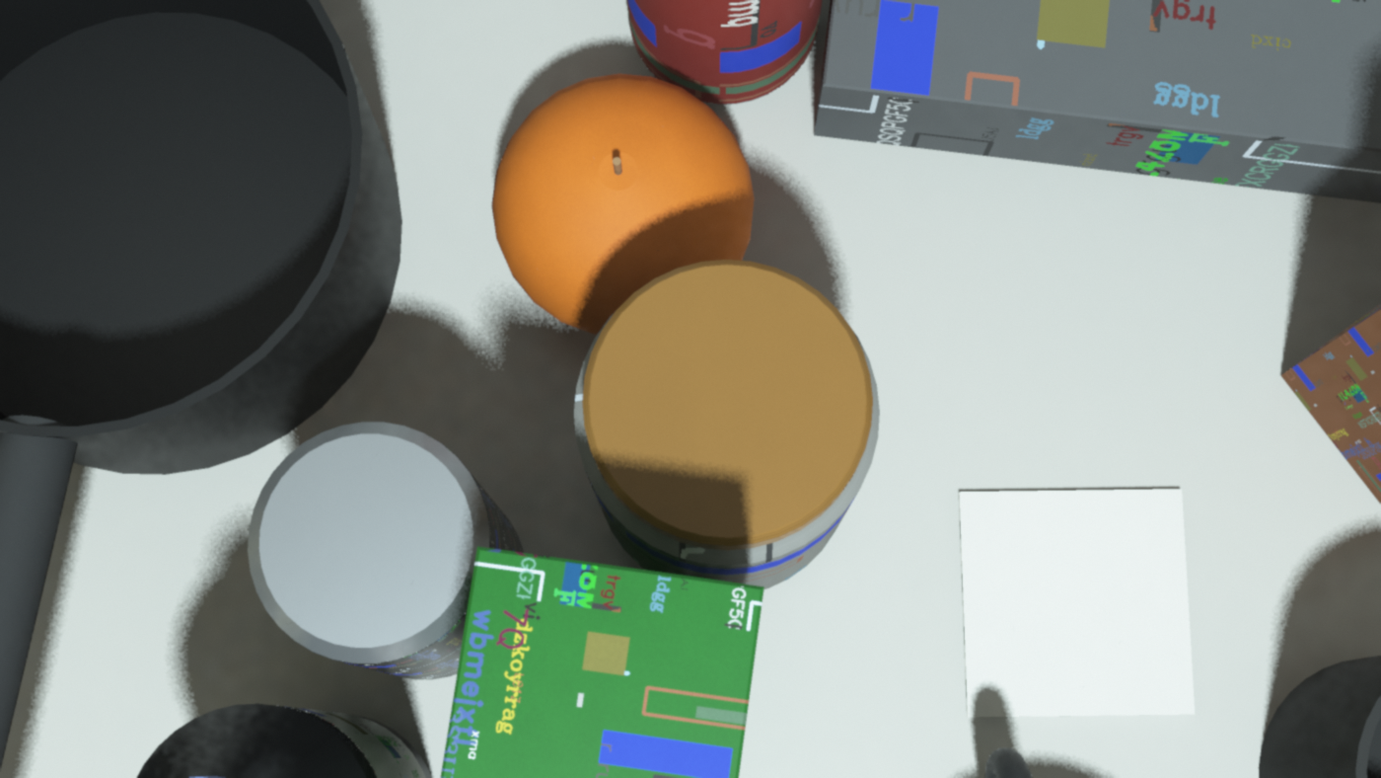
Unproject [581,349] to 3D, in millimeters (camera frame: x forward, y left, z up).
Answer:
(664, 37, 14)

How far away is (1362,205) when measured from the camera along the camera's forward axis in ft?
2.203

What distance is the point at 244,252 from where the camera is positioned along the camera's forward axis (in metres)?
0.667

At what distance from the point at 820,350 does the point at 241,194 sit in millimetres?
243

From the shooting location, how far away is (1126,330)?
664 millimetres

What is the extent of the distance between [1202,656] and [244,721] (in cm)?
31.4

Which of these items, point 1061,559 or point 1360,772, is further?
point 1061,559

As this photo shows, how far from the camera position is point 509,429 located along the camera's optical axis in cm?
65.9

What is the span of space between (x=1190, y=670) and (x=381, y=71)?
340mm

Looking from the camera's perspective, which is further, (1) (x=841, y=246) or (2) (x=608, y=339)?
(1) (x=841, y=246)

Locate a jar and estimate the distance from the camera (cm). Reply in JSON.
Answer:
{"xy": [726, 422], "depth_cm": 52.4}

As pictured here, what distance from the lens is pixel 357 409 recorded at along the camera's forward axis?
66.1cm

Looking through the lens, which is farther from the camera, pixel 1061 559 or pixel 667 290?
pixel 1061 559

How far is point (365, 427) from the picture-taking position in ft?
1.766

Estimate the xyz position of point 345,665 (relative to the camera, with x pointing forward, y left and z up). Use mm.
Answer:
(645, 113, -91)

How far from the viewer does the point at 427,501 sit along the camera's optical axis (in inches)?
20.95

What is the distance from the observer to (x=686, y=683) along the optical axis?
17.45 inches

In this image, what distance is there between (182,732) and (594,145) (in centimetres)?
21.1
